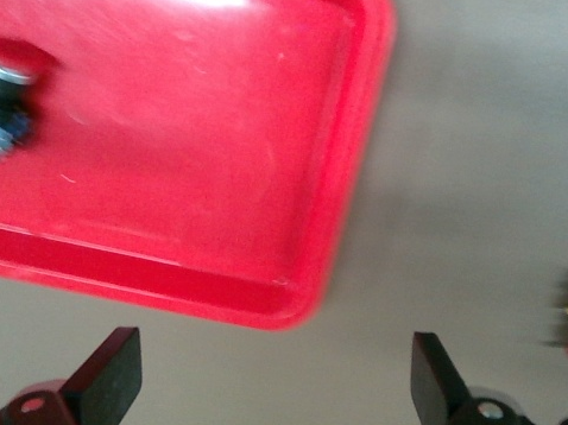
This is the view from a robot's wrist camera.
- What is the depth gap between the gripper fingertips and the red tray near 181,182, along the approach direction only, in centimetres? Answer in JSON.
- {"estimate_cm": 18.5}
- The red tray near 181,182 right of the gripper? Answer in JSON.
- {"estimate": false}
